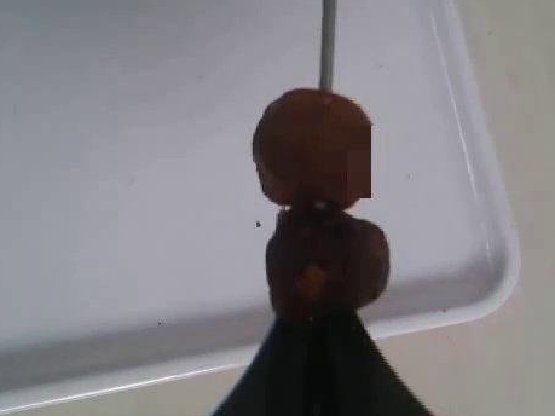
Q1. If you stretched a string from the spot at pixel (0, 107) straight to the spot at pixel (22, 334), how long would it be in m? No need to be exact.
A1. 0.08 meters

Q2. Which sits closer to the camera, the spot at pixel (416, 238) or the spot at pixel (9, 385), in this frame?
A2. the spot at pixel (9, 385)

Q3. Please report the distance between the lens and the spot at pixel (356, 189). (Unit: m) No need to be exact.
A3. 0.11 meters

